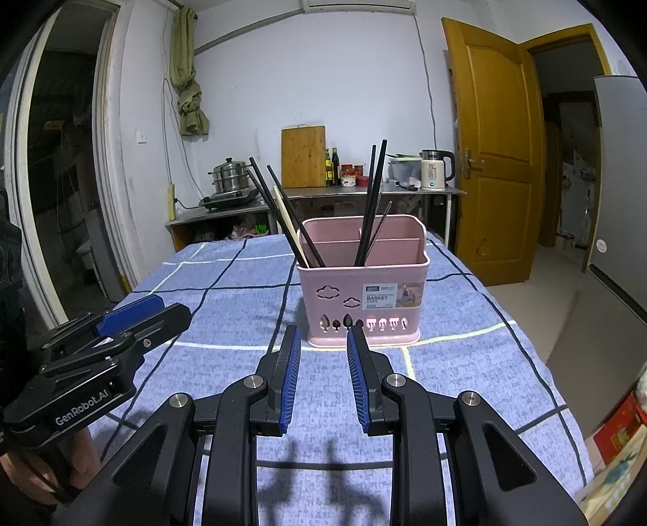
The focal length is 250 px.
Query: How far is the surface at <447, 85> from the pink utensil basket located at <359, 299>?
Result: 195.1 cm
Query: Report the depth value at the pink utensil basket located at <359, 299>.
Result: 27.2 cm
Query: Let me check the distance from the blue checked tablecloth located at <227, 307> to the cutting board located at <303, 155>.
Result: 143.6 cm
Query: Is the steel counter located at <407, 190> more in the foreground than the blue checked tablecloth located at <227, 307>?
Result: nope
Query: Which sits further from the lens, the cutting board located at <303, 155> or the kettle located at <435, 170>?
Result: the cutting board
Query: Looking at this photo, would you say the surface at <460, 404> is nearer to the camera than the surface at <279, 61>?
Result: yep
